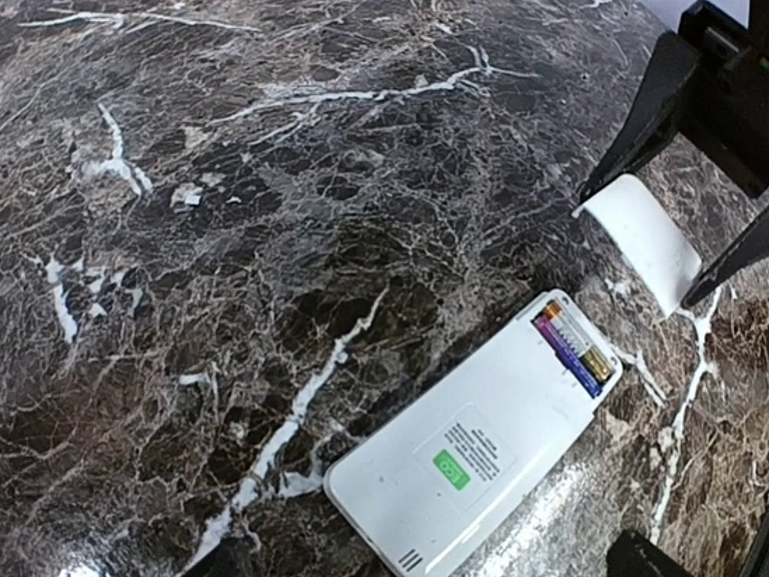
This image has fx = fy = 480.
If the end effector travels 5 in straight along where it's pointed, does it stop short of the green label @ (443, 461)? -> No
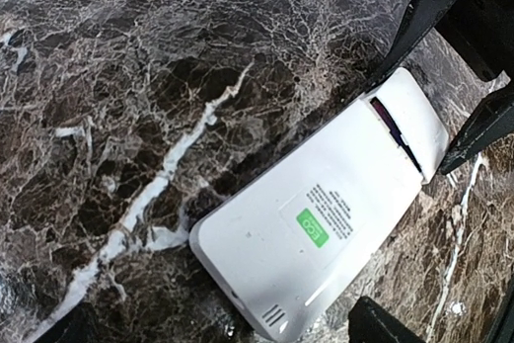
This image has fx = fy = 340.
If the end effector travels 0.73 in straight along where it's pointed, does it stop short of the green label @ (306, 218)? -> Yes
